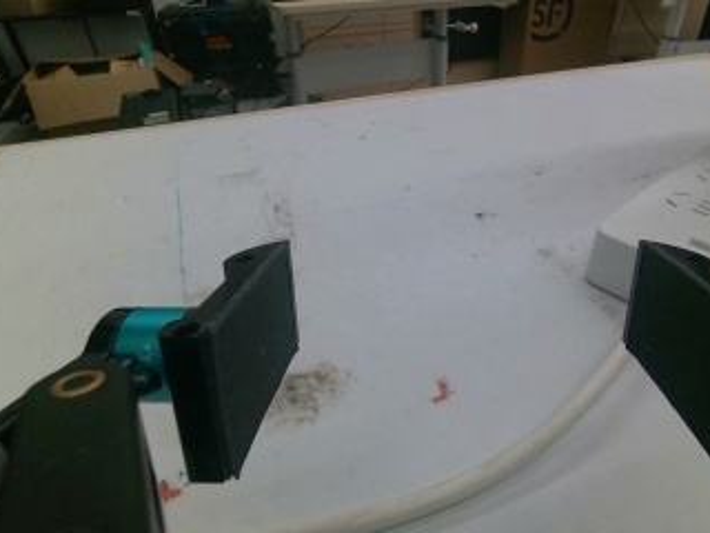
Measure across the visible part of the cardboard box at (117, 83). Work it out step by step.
True span ≈ 87.5 cm
Edge pixels: (5, 103), (187, 72)
Apparent span = √((187 - 5)² + (103 - 72)²) = 185 px
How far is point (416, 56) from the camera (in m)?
1.946
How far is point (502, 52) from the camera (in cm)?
268.4
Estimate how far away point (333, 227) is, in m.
0.284
